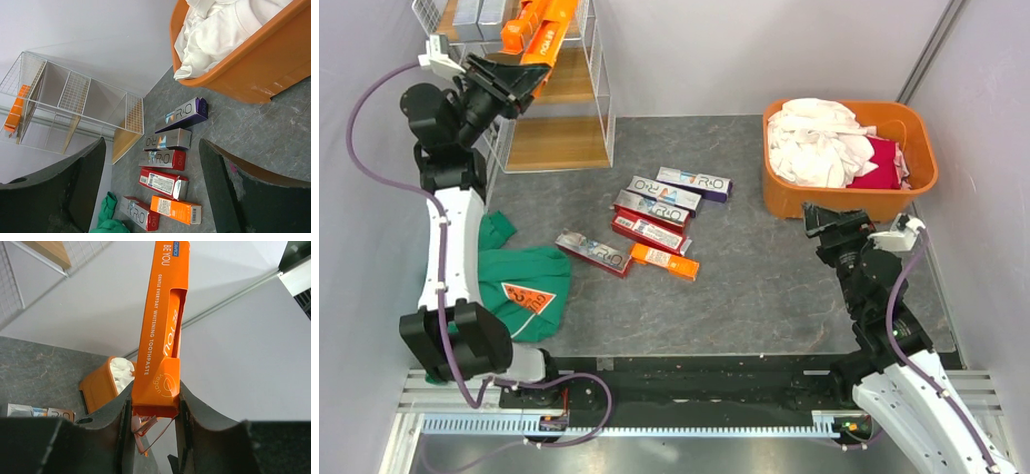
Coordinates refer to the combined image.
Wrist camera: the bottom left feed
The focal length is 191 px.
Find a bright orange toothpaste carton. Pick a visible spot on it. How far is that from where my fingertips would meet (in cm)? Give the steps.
Where the fingertips would meet: pixel (156, 381), depth ≈ 14.9 cm
Bright orange toothpaste carton: pixel (163, 333), depth ≈ 12.3 cm
Forward = object depth − fingertip depth = 12.3 − 14.9 = -2.6 cm
Right of the fingertips ≈ 0.5 cm
Down from the fingertips ≈ -3.5 cm
Straight-line distance = √(forward² + right² + down²) = √((-2.6)² + 0.5² + (-3.5)²) = 4.4 cm
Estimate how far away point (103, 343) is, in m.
0.87
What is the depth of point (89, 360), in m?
0.87
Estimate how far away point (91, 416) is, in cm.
7.6
